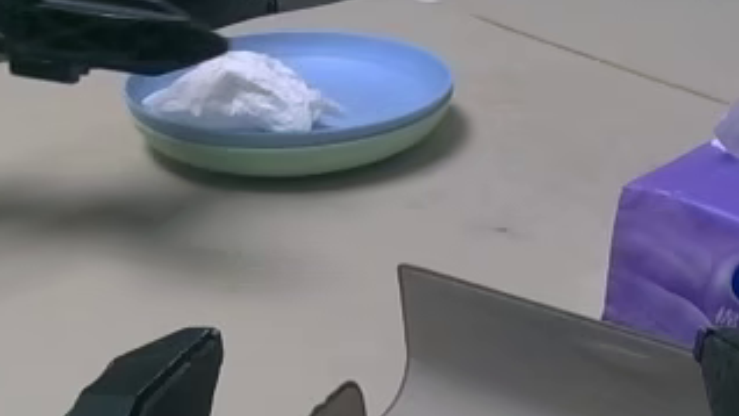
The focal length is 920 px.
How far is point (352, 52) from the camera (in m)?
0.616
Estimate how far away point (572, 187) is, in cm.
48.5
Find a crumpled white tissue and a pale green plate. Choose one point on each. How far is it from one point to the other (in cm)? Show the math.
Crumpled white tissue: pixel (242, 84), depth ≈ 50.1 cm
Pale green plate: pixel (333, 149), depth ≈ 47.0 cm
Gap in the image plane ≈ 6.5 cm
Depth gap = 50.1 − 47.0 = 3.1 cm
Straight-line distance = √(gap in the image plane² + depth gap²) = √(6.5² + 3.1²) = 7.2 cm
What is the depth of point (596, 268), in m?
0.409
